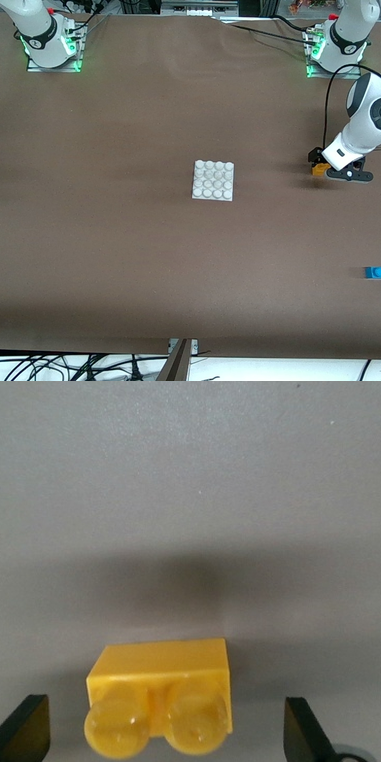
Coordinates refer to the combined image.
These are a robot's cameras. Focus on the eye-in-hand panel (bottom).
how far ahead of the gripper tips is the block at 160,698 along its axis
0.5 cm
